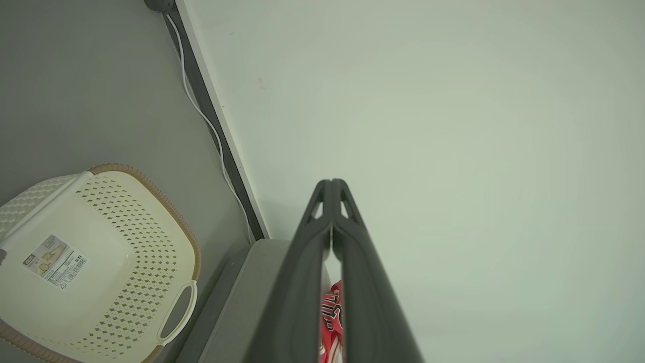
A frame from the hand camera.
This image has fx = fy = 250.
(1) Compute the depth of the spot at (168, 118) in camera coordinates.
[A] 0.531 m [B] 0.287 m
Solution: A
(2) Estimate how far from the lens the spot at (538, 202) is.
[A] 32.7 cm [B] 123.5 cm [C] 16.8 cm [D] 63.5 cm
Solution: D
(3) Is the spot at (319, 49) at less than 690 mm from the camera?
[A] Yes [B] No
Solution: A
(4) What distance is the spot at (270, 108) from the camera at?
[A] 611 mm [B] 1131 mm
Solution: A
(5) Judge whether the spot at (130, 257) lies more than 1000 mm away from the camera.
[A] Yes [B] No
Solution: B
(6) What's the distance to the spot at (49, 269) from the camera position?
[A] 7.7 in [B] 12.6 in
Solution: B
